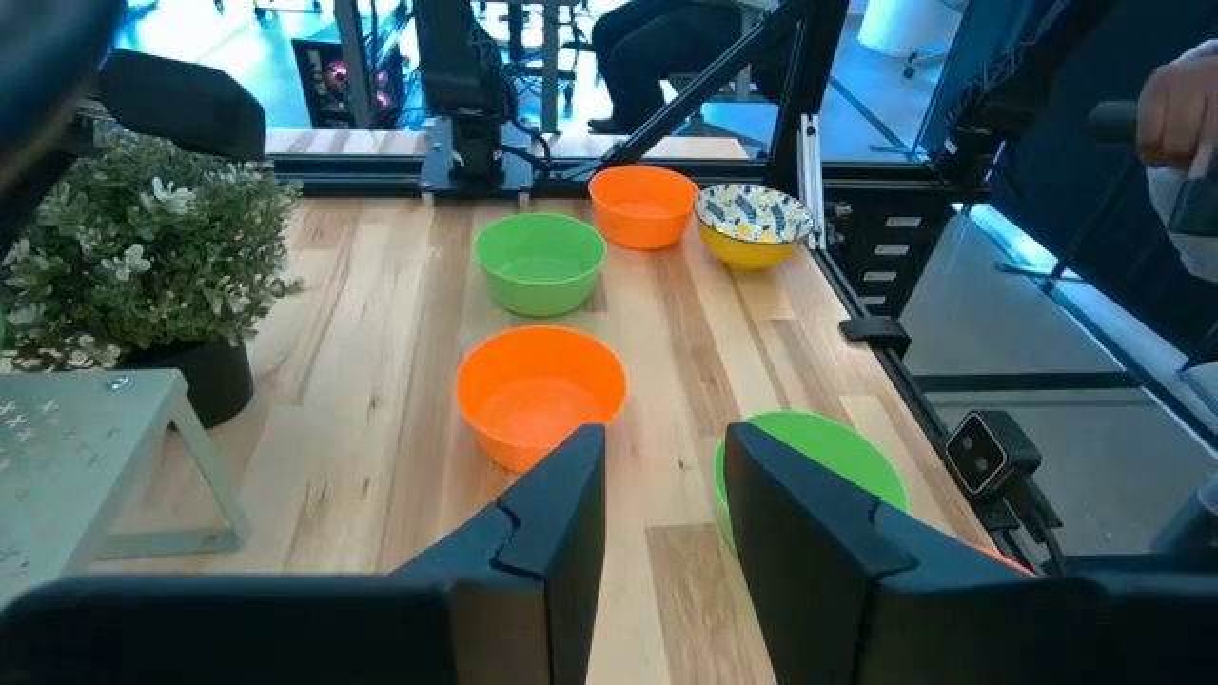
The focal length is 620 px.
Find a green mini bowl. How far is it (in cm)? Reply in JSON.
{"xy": [539, 250], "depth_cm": 61.4}
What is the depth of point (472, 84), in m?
0.607
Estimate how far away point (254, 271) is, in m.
0.359
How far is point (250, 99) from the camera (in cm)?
24.1
